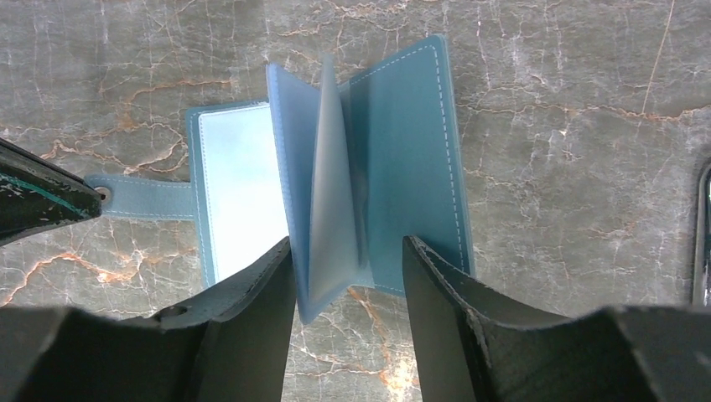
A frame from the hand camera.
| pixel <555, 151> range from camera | 181 mm. |
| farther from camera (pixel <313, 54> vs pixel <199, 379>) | Pixel <313, 54>. |
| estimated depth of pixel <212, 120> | 190 mm. |
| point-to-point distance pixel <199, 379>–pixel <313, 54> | 173 mm. |
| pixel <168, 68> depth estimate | 202 mm. |
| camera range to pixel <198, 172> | 192 mm. |
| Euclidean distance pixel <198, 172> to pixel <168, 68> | 64 mm. |
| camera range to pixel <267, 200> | 189 mm. |
